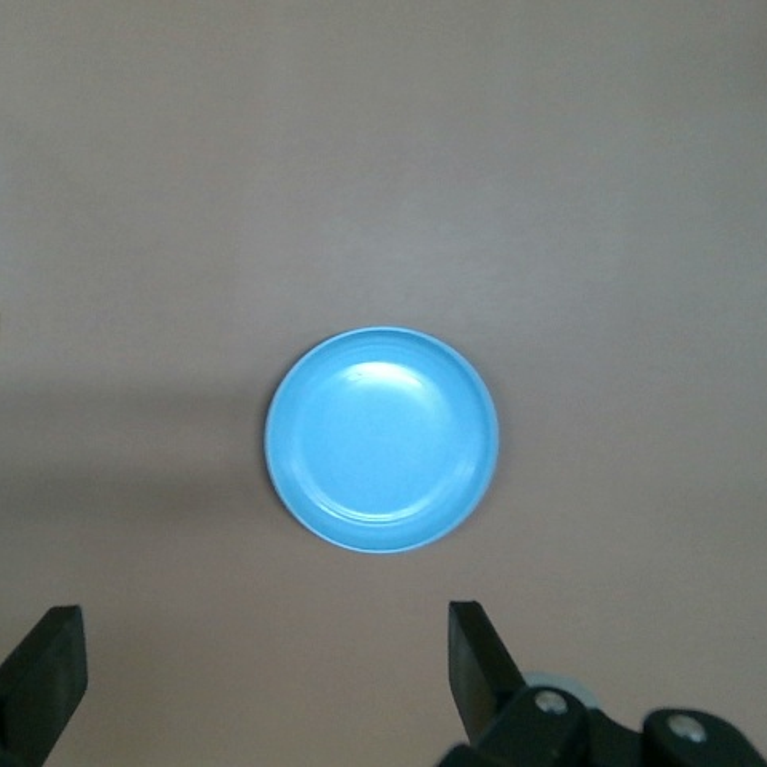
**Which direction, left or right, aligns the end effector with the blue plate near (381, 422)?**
right

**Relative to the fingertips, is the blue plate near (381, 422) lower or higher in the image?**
higher

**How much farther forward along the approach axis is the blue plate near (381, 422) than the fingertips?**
0.39 metres

